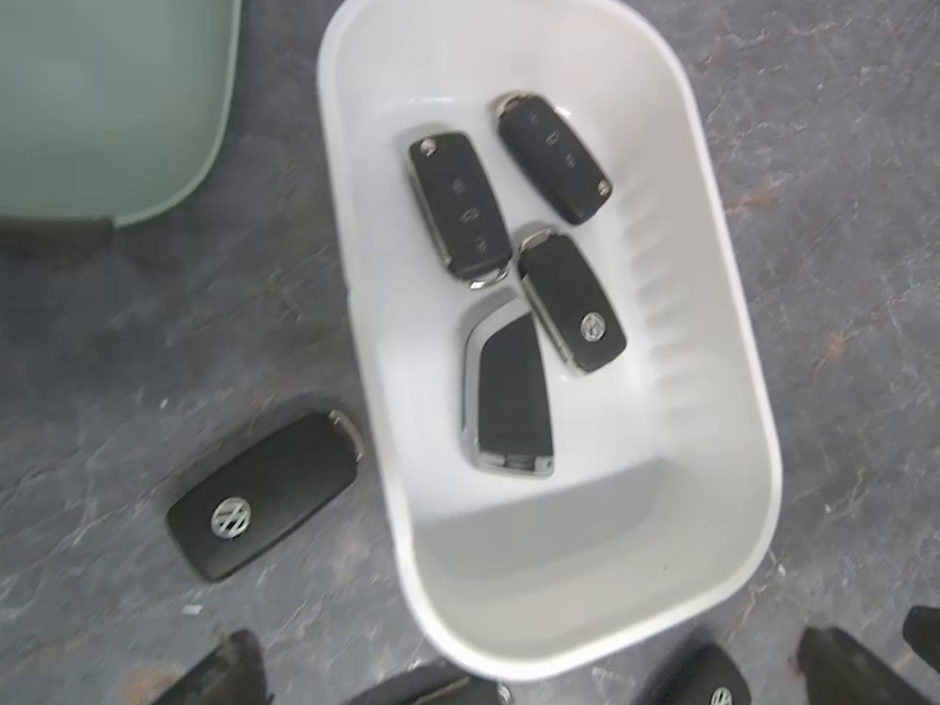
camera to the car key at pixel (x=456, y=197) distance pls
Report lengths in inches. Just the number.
10.2

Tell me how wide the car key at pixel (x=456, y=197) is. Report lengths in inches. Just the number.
1.3

